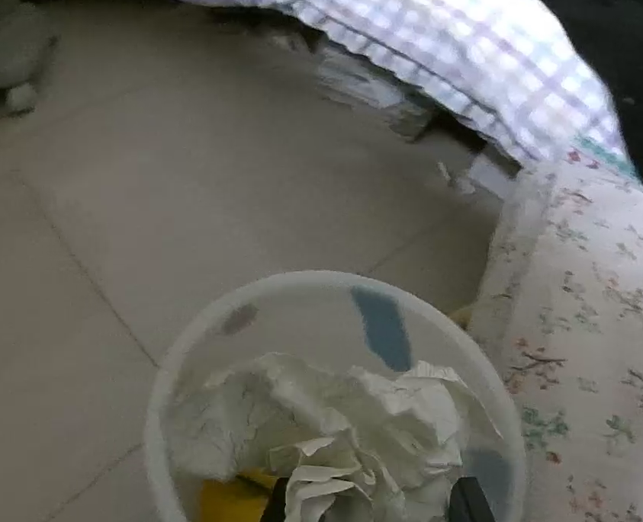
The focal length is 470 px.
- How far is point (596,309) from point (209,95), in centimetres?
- 78 cm
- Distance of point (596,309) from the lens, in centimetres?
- 29 cm
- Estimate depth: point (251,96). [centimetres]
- 89 cm
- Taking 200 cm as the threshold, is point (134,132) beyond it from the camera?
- no
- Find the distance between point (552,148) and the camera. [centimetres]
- 51 cm
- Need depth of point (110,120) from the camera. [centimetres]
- 74 cm
